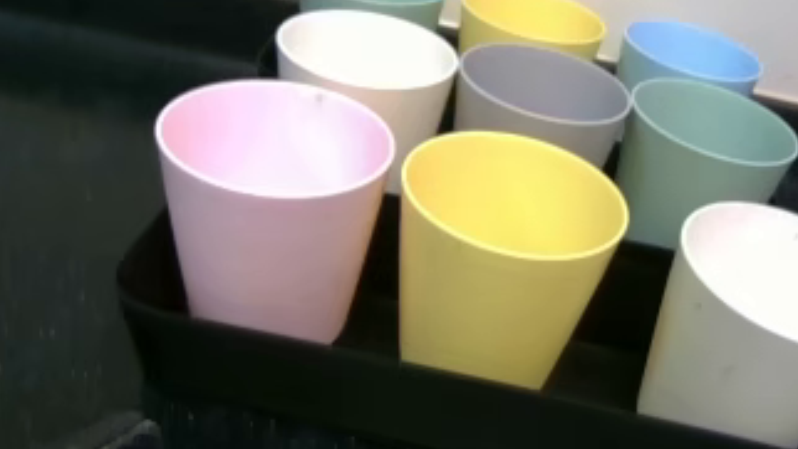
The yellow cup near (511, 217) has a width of 0.065 m.
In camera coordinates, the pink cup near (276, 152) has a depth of 0.294 m.
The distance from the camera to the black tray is 0.272 m.
